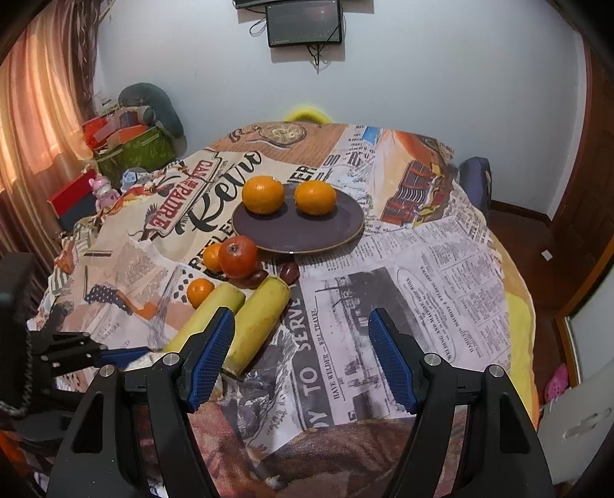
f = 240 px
Query: how much farther is the green bag at (134,149) compared to the apple at (238,256)
[a] 86.7 centimetres
[b] 43.3 centimetres
Result: a
Query: how much farther is the plate at (299,230) compared to the bananas at (261,322)
[a] 13.5 centimetres
[b] 9.4 centimetres
[c] 19.4 centimetres
Result: a
Query: how much farther is the surface at (213,109) compared to the surface at (256,258)
[a] 61.5 centimetres
[b] 37.8 centimetres
[c] 162.9 centimetres
[d] 100.1 centimetres
Result: d
Query: how much farther is the surface at (448,208) compared to the surface at (482,362)
[a] 32.0 centimetres
[b] 18.8 centimetres
[c] 11.1 centimetres
[d] 6.5 centimetres
Result: b
Query: how much farther is the surface at (320,407) compared to the surface at (145,371)
[a] 10.9 centimetres
[b] 4.7 centimetres
[c] 16.4 centimetres
[d] 7.2 centimetres
Result: a
Query: How far into the scene is the surface at (267,223), counting from the camera?
[a] 35.6 centimetres
[b] 56.1 centimetres
Result: a
